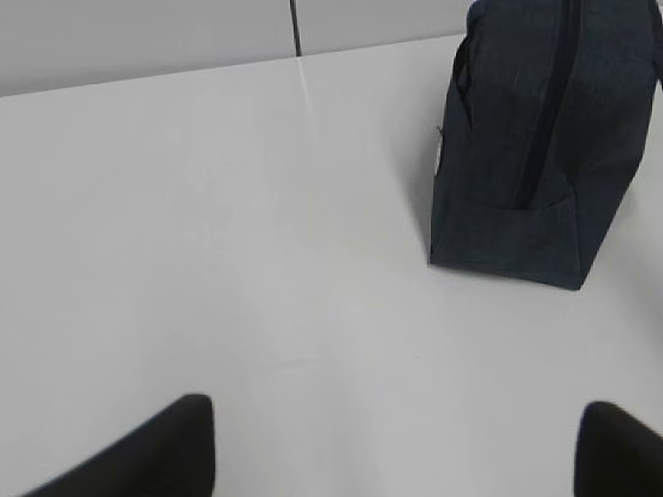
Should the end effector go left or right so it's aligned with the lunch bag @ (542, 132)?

right

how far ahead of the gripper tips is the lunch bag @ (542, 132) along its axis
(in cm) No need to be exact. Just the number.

26

